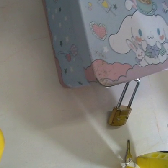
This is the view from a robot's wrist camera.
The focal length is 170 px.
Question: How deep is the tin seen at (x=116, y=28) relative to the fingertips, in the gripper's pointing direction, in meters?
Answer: 0.091

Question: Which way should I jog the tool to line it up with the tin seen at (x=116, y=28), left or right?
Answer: right

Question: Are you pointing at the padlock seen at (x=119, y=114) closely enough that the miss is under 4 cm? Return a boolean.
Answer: false

